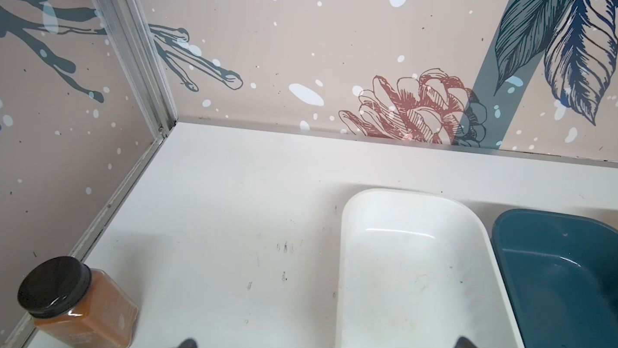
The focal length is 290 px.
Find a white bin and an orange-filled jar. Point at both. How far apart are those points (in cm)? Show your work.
White bin: at (422, 287), depth ≈ 34.5 cm
Orange-filled jar: at (78, 305), depth ≈ 23.2 cm
Difference across the image ≈ 31.2 cm
Depth difference = 34.5 - 23.2 = 11.3 cm
Total distance = √(difference across the image² + depth difference²) = √(31.2² + 11.3²) = 33.2 cm
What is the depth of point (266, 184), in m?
0.442
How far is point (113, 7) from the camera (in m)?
0.417
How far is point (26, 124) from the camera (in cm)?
33.3
